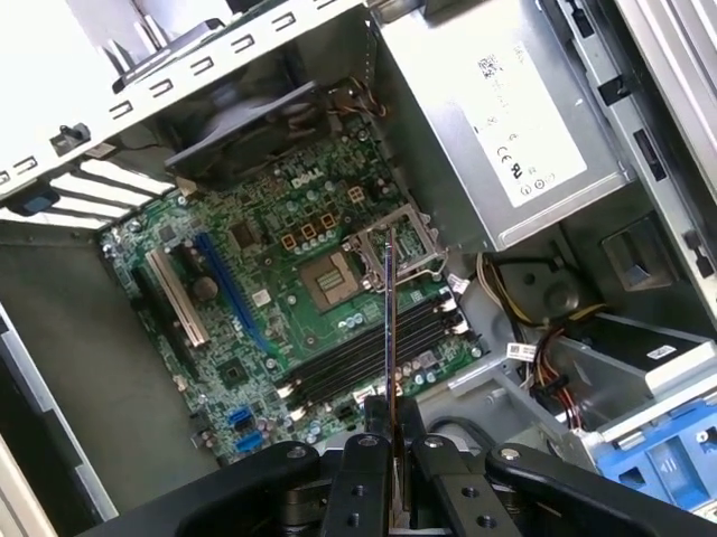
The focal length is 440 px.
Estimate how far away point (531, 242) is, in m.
0.375
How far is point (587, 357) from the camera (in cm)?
28.8
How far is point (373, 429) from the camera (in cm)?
13.5
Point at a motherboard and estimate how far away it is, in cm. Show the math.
Pixel: (252, 280)
Opposite edges: (163, 358), (433, 230)
Size in the image = sqrt((433 - 163)**2 + (358 - 230)**2) = 299 px
Physical size ~ 25.0 cm
Depth = focal length * physical size / size in the image = 440 * 25.0 / 299 = 36.8 cm
